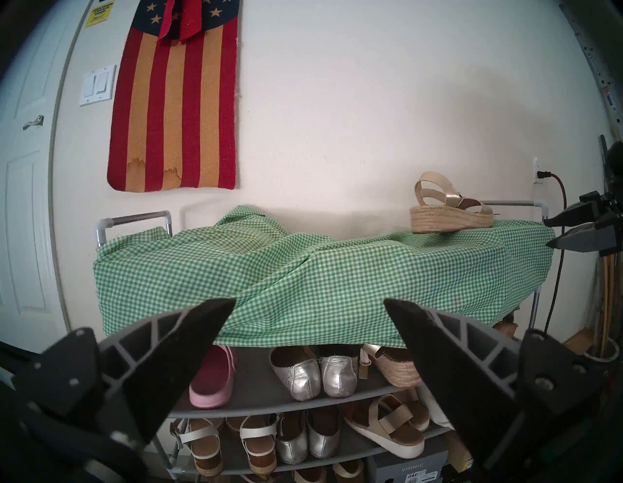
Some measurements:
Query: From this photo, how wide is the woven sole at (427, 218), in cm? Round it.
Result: 5 cm.
